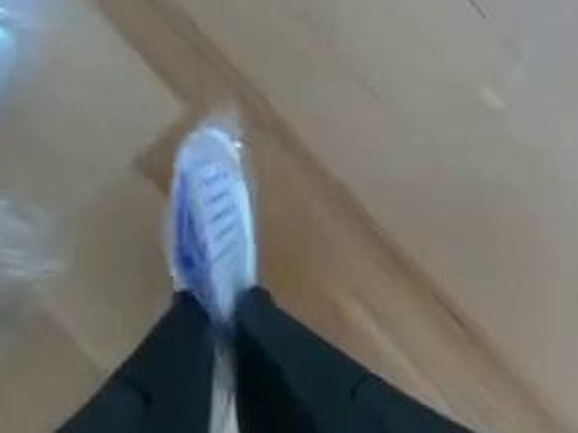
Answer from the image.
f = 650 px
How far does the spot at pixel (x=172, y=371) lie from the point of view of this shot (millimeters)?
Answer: 73 millimeters
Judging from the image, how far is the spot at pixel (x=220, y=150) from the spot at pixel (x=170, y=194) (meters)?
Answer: 0.012 meters
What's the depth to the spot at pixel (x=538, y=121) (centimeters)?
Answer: 12.9 centimeters
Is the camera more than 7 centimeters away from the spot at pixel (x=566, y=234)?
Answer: Yes
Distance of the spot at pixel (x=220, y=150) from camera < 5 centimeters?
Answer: No
